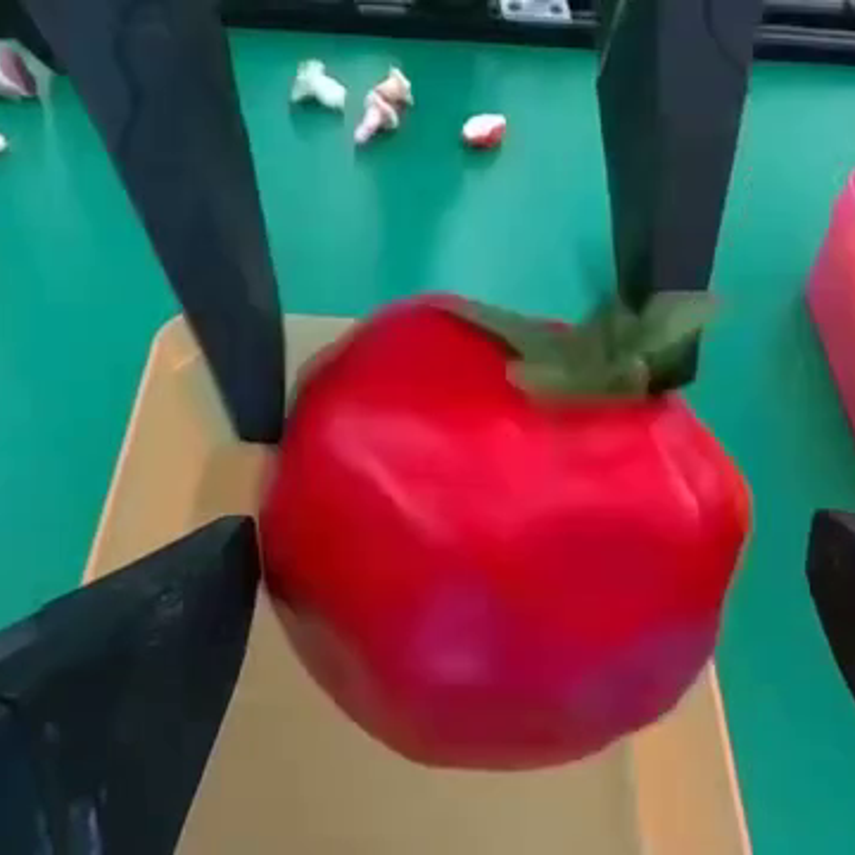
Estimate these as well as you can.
real distance the red fruit near column 504, row 526 to the tan basket near column 309, row 792: 210 mm
width (the red fruit near column 504, row 526): 61 mm
the tan basket near column 309, row 792 camera distance: 256 mm
